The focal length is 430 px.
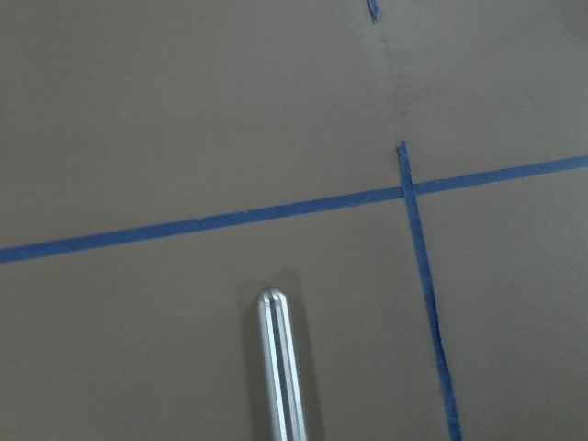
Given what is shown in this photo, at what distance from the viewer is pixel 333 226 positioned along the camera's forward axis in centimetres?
32.8

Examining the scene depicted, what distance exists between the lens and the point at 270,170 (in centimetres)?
32.4

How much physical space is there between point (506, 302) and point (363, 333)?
12.5 cm

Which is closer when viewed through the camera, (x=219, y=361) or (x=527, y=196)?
(x=219, y=361)

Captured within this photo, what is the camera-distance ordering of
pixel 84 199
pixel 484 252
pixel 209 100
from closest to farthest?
1. pixel 84 199
2. pixel 209 100
3. pixel 484 252

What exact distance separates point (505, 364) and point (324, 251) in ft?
0.566

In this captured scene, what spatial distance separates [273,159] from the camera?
0.326m

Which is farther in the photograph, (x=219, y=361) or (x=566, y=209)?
(x=566, y=209)

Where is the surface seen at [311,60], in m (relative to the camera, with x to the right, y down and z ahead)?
(0.014, -0.130, 0.341)

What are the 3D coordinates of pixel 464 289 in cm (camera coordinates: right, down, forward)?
(13.6, 5.4, 34.2)

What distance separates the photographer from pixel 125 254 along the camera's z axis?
0.978 ft

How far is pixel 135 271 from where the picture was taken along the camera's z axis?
29.8 centimetres

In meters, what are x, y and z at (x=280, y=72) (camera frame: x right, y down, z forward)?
(-0.011, -0.118, 0.335)

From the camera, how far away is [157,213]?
305mm

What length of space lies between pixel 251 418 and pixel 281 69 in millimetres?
261

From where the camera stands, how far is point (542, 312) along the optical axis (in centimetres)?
35.2

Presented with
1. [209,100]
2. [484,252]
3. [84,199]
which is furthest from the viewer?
[484,252]

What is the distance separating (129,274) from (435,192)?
0.797 feet

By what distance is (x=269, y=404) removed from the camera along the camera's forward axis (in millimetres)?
302

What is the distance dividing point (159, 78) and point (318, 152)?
131 millimetres

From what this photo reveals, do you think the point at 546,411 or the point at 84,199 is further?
the point at 546,411

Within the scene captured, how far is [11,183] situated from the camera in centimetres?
29.0

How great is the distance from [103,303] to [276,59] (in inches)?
8.73
